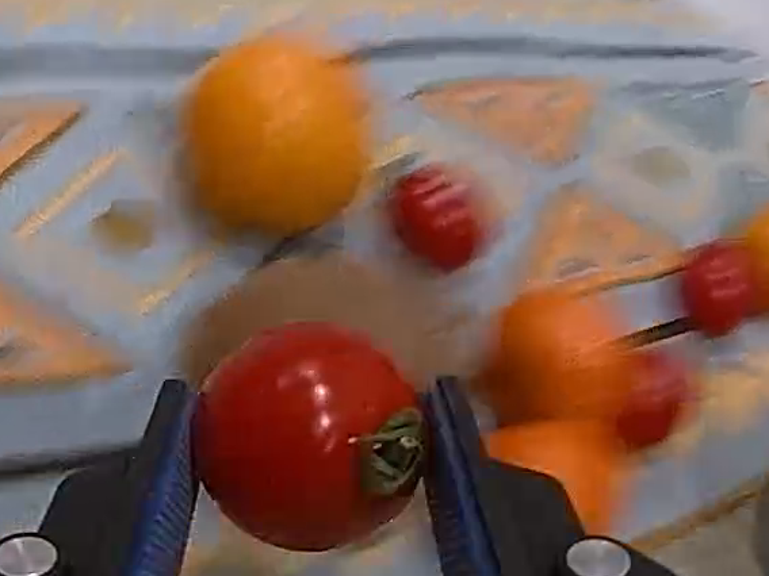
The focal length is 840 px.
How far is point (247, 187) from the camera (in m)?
0.216
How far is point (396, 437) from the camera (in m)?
0.111
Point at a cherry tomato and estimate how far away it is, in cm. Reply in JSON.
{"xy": [309, 440], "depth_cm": 10.8}
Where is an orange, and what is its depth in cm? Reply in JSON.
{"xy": [272, 110], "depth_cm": 21.1}
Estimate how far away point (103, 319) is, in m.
0.203
